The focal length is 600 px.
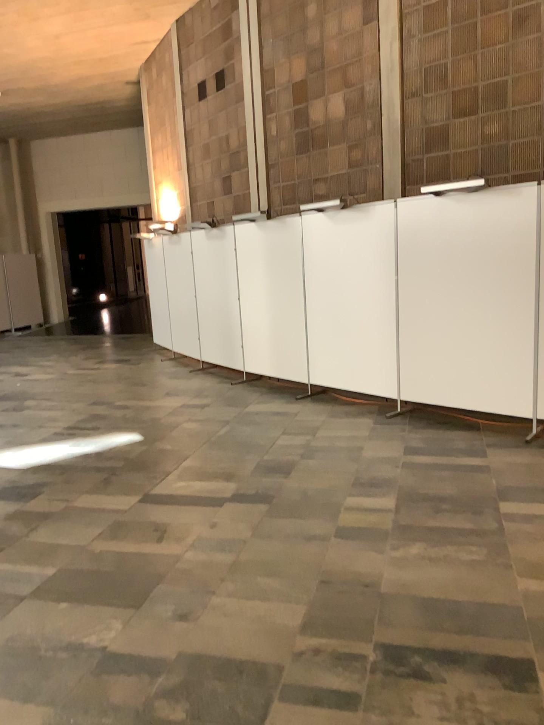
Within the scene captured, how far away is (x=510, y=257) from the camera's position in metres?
4.73

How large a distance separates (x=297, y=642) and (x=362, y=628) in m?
0.28

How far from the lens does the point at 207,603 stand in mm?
2746

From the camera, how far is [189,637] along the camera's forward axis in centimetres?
251

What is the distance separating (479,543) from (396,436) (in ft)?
5.96

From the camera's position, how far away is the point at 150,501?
3945mm

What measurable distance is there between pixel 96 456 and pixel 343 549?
2.49m

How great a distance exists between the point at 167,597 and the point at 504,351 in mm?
3381

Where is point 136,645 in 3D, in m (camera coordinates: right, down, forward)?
(-0.55, 1.20, 2.47)

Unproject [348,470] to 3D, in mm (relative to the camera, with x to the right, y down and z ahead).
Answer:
(551, 820, 4270)

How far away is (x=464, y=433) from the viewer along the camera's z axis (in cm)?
490

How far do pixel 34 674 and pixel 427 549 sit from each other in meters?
1.91

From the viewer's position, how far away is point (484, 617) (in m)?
2.52

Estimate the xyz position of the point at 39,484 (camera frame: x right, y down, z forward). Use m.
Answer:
(-1.67, 0.94, 4.36)

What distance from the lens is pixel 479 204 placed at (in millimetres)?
4844

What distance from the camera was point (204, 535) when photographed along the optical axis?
11.2ft

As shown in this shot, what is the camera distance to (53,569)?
3.15 metres

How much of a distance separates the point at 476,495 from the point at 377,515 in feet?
2.22
